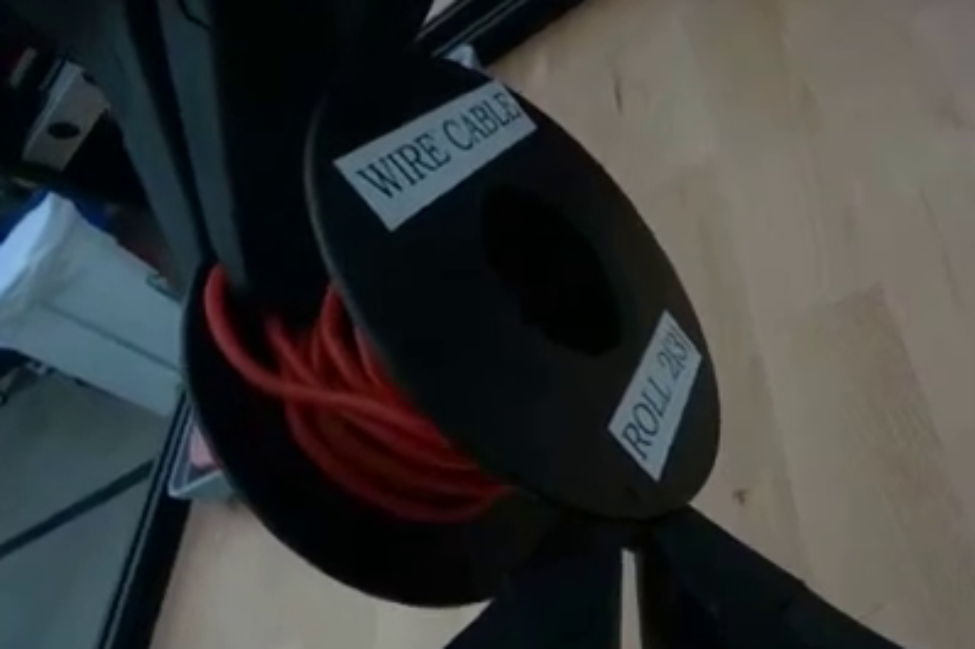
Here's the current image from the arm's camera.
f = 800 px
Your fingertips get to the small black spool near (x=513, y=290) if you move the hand 1.6cm to the left, 3.2cm up and 0.1cm forward.
